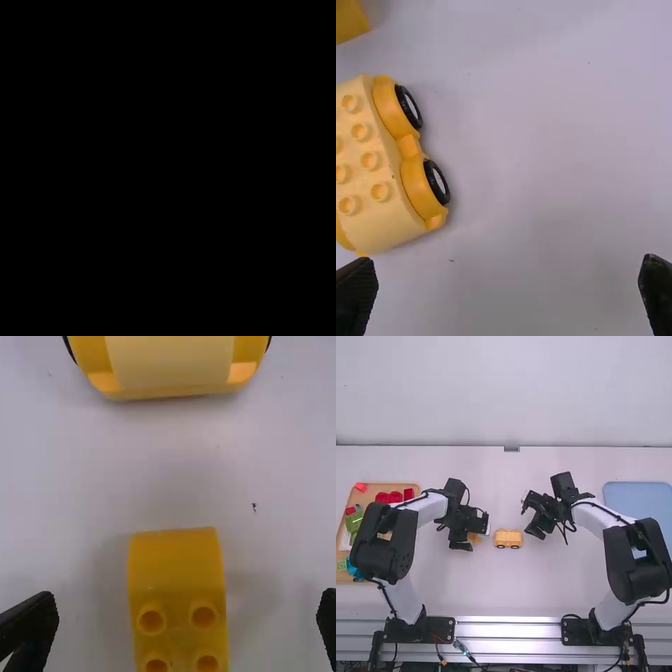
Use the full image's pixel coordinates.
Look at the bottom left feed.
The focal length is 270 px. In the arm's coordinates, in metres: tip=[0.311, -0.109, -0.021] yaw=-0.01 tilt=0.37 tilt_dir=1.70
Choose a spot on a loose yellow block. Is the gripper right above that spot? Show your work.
Loose yellow block: pixel (177, 587)
Spot straight below the gripper: (188, 605)
Error right in the image ≈ -0.003 m
Error up in the image ≈ 0.011 m
Image right, in the arm's axes = (cos(yaw), sin(yaw)) = (cos(-0.01), sin(-0.01)) = (1.000, -0.010)
Image up, in the arm's axes = (-sin(yaw), cos(yaw)) = (0.010, 1.000)
Move = error right · image right + error up · image up = -0.003 · (1.000, -0.010) + 0.011 · (0.010, 1.000) = (-0.003, 0.011) m
Goal = tip + move = (0.311, -0.109) + (-0.003, 0.011) = (0.308, -0.098) m
Distance to move = √((-0.003)² + 0.011²) = 0.011 m
Lined up (within 0.02 m)? 0.011 < 0.02, so yes
